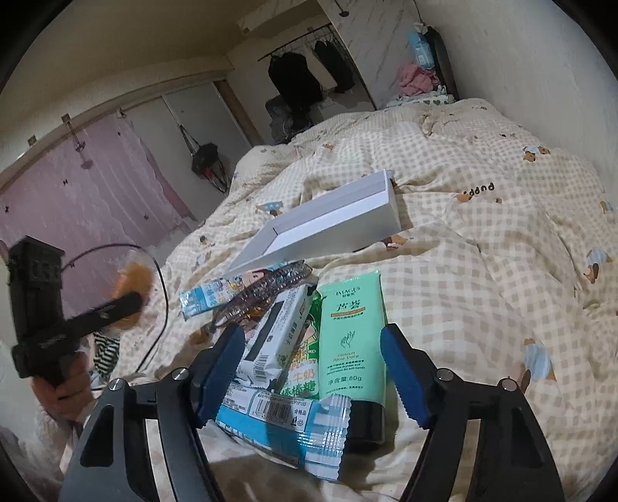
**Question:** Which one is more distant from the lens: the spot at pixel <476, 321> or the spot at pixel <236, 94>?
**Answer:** spot at pixel <236, 94>

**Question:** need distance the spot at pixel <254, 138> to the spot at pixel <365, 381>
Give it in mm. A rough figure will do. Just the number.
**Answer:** 3139

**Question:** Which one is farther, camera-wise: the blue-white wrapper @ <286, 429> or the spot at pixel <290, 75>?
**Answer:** spot at pixel <290, 75>

